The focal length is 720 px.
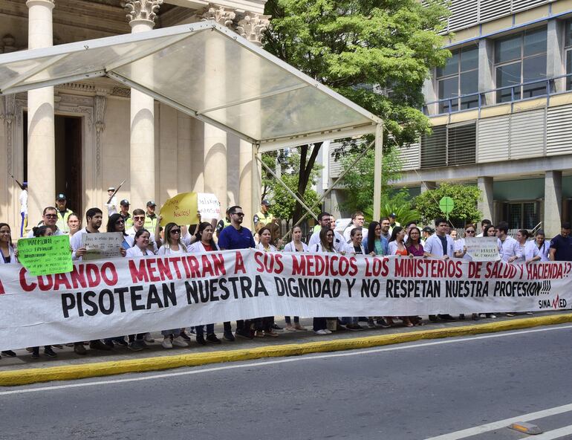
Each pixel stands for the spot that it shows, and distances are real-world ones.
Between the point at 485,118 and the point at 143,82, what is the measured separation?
29.0 m

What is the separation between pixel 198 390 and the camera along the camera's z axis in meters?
7.55

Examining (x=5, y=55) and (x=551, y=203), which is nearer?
(x=5, y=55)

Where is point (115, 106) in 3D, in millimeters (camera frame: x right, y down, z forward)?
(-5832, -3875, 24641)

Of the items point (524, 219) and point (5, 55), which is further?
point (524, 219)

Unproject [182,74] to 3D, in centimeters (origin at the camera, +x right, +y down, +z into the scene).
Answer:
(-191, -267, 1324)

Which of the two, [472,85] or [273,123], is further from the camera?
[472,85]

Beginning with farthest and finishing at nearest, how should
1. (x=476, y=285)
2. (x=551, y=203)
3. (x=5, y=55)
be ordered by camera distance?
(x=551, y=203) > (x=476, y=285) > (x=5, y=55)

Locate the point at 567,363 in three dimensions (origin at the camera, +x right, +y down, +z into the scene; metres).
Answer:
(3.56, 1.81, 9.10)

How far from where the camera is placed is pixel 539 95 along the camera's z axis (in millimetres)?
36625

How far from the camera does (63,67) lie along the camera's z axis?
11.4m

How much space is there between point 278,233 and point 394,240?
2.07m

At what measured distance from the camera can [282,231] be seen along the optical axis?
3753 centimetres

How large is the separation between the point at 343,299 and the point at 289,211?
1159 inches

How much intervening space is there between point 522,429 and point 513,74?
35557 mm

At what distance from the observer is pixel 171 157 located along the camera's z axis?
84.5 feet

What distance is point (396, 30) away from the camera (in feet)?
79.5

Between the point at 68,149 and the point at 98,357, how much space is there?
17739 millimetres

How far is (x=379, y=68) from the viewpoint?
23.6m

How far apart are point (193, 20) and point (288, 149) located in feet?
58.7

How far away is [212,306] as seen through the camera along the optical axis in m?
10.2

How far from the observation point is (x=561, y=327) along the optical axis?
12.7m

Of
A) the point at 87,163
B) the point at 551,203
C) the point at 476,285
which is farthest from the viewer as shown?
the point at 551,203
